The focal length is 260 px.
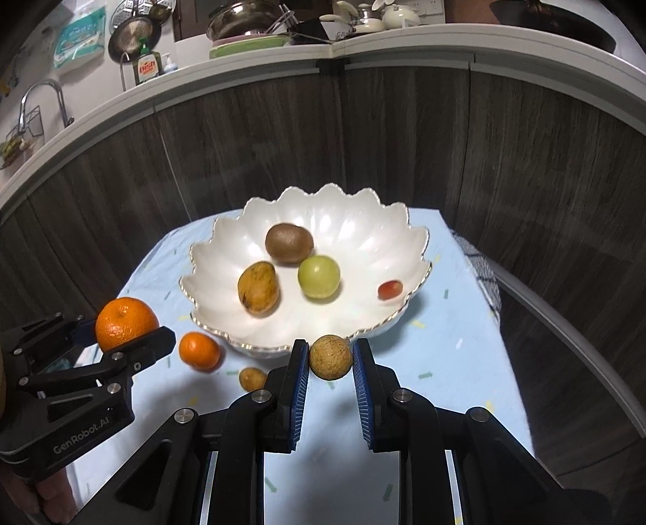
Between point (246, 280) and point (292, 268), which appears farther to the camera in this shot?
point (292, 268)

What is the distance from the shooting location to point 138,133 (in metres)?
0.395

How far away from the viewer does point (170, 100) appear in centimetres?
39.5

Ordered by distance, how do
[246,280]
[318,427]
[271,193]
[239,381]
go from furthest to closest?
[271,193]
[246,280]
[239,381]
[318,427]

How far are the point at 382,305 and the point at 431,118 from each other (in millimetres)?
343

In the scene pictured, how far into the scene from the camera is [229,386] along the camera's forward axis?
0.736 feet

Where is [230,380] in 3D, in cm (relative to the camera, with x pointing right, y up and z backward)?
(-9.5, -11.8, -23.0)

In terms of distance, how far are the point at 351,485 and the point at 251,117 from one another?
651 millimetres

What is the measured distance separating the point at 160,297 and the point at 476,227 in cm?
52.6

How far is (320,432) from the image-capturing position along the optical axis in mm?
183

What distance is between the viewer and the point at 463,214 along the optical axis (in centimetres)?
40.5

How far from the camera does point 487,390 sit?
180mm

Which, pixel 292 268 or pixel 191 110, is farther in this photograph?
pixel 191 110

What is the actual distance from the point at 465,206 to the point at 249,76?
52.1 centimetres

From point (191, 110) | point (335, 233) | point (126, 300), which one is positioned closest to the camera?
point (126, 300)

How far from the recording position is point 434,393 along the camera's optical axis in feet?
0.633

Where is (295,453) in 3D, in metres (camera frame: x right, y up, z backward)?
(-0.024, -0.156, -0.169)

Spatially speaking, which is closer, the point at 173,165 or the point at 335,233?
the point at 335,233

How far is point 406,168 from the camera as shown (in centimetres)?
48.8

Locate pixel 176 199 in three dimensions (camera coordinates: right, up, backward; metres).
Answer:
(-0.342, 0.152, -0.525)

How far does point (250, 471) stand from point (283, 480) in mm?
167

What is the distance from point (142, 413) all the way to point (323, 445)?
0.200 metres

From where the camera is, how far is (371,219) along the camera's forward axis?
1.152 feet
